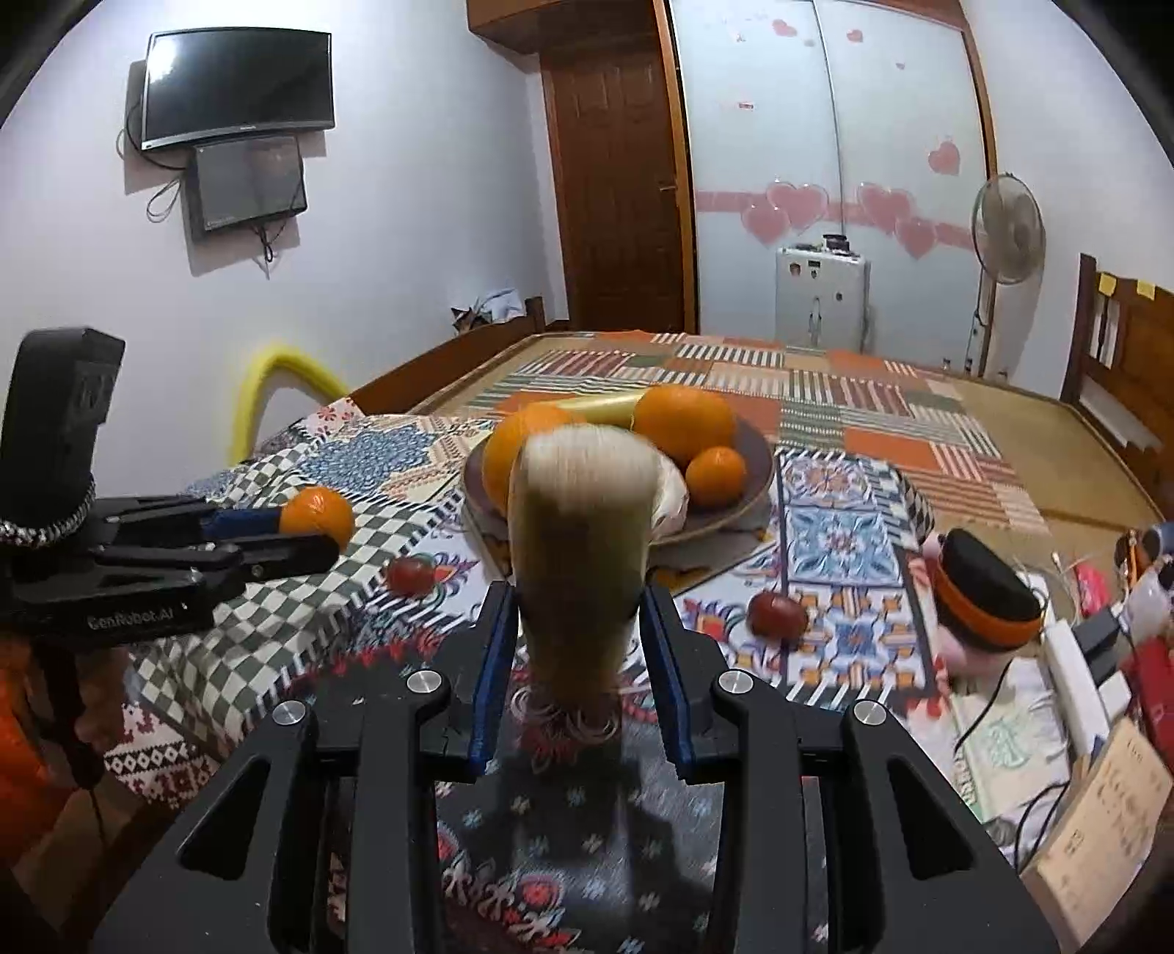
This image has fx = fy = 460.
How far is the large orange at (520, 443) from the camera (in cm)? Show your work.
Real size ~ 5.3 cm
Edges: (485, 490), (552, 404)
Apparent size = sqrt((552 - 485)**2 + (490 - 404)**2) = 109 px
Distance = focal length * real size / apparent size = 460 * 5.3 / 109 = 22.4 cm
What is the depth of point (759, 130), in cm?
141.7
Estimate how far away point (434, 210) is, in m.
1.706
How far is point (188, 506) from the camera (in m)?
0.162
